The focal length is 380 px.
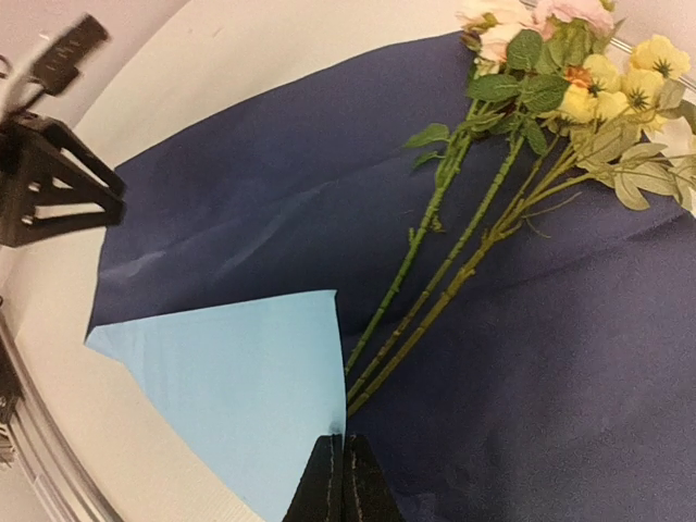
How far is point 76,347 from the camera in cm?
33.7

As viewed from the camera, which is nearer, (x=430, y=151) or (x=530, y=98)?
(x=530, y=98)

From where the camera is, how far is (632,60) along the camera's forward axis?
0.807 ft

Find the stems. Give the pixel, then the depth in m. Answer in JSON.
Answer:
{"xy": [444, 297], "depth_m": 0.263}

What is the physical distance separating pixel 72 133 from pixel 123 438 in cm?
27.6

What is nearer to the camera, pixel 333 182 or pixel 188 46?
pixel 333 182

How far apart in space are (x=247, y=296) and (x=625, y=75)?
1.298 ft

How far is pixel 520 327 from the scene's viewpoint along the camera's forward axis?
0.243 metres

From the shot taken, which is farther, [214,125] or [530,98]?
[214,125]

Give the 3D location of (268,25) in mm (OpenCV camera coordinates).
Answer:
(-93, -306, 414)

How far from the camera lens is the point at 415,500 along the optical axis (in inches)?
8.82

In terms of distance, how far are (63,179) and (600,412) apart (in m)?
0.385

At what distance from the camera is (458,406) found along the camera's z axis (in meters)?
0.238

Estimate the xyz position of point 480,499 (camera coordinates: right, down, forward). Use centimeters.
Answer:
(9.8, 16.6, 21.3)

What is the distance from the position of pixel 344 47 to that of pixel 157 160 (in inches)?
9.63

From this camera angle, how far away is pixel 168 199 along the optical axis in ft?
1.167

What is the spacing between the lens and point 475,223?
27.2 centimetres

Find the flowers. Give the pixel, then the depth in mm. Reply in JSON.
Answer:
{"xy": [566, 98], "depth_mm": 246}

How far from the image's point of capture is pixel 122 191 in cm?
25.7
